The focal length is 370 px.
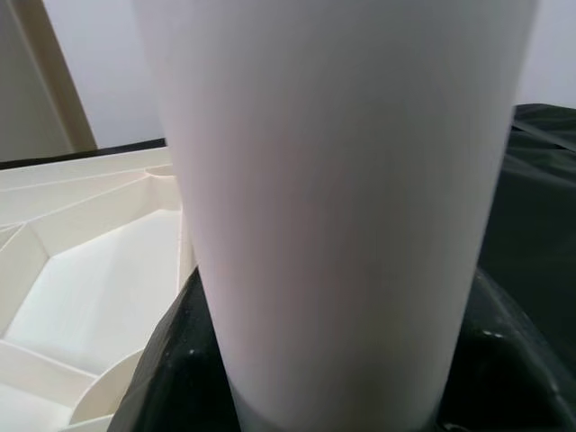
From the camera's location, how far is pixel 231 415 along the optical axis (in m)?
0.062

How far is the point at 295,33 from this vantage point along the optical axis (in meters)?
0.041

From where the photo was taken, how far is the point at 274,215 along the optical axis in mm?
50

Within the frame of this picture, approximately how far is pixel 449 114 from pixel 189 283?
0.054m

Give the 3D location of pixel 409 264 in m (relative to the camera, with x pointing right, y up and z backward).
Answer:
(0.018, -0.008, -0.053)

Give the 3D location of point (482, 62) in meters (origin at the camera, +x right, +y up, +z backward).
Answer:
(0.024, 0.018, -0.044)

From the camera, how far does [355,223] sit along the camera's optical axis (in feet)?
0.161

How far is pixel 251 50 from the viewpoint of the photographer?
4.2 cm

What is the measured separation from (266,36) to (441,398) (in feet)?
0.206

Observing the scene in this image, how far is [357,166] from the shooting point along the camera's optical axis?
0.046 m

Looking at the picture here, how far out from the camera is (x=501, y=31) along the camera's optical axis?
0.043 m

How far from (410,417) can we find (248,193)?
0.045 metres

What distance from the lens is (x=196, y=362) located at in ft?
0.185

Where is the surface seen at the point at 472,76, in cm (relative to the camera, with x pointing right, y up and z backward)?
(2.3, 1.7, -4.5)

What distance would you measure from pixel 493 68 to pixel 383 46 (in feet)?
0.052

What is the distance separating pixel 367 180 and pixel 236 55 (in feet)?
0.073

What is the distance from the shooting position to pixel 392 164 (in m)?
0.046
